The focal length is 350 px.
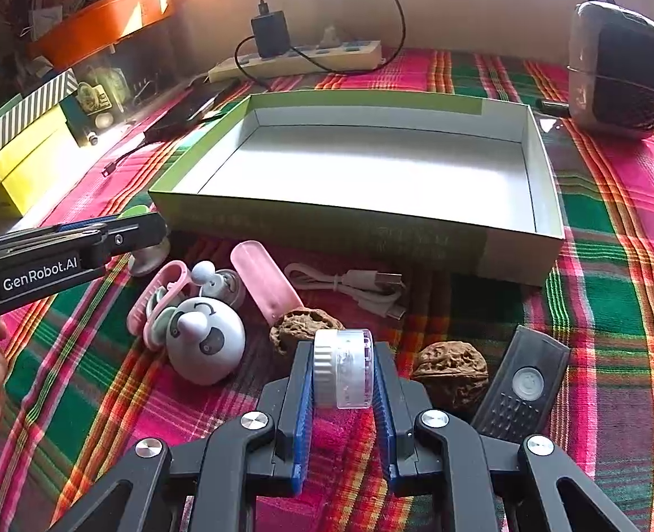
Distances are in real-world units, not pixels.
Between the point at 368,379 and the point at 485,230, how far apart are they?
8.3 cm

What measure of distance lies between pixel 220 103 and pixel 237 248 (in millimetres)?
318

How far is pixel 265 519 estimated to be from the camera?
0.106 meters

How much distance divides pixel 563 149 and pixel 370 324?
226 mm

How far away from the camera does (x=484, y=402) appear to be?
10.5cm

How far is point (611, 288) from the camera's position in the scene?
5.57 inches

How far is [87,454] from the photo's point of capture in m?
0.127

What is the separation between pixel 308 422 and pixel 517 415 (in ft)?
0.233

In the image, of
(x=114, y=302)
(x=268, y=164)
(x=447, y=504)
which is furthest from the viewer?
(x=268, y=164)

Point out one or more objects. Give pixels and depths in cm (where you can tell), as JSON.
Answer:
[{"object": "box", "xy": [359, 226], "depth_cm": 16.4}, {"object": "walnuts", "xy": [450, 367], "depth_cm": 11.4}, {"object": "small clear jar", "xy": [345, 369]}]

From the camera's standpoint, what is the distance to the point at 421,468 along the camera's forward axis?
0.212 feet

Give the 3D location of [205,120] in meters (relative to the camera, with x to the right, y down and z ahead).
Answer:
(-0.141, -0.166, 0.357)

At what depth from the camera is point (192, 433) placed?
133mm

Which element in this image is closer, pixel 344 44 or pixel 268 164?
pixel 268 164

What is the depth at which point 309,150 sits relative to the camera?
26.3cm

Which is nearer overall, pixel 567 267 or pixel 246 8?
pixel 567 267

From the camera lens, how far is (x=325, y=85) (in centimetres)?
36.6

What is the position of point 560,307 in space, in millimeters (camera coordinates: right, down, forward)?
(114, 20, 142)
